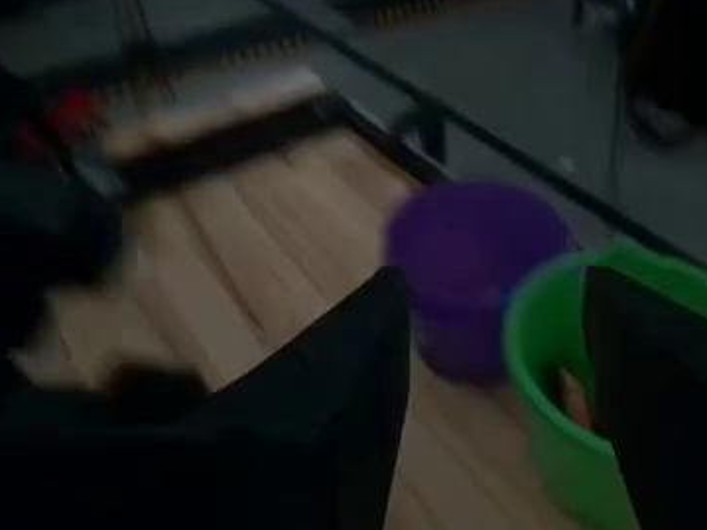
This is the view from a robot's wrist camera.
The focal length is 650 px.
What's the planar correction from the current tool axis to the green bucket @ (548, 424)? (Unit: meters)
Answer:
right by 0.046 meters / down by 0.191 meters
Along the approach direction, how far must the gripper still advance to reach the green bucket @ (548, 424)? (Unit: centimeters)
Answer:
18.7 centimeters
